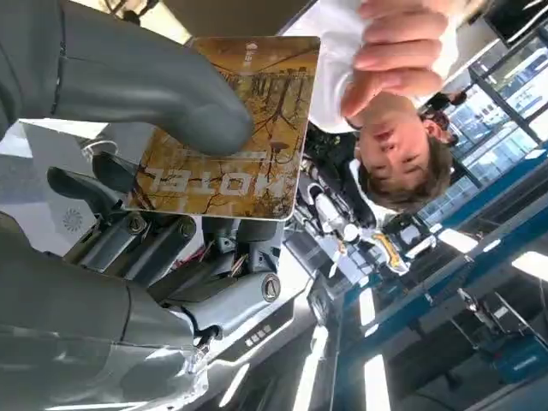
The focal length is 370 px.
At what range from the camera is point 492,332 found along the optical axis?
1.93 m

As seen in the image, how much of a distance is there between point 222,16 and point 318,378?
3.83m

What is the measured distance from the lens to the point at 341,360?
382.1 cm

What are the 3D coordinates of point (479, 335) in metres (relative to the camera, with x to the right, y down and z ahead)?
(1.052, 0.670, 1.978)

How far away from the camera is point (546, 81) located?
4.32 m

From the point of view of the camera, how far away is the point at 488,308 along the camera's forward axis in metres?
1.99

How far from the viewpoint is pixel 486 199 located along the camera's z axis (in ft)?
15.00

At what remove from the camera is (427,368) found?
3.30 m

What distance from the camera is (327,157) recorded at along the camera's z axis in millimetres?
2034

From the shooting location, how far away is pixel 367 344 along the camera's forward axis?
12.850 feet

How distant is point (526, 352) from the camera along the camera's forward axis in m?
1.78

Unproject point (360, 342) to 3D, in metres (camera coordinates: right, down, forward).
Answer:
(0.888, 1.426, 3.924)

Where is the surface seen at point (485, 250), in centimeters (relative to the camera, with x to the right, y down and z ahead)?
(195.4, 41.9, 358.4)
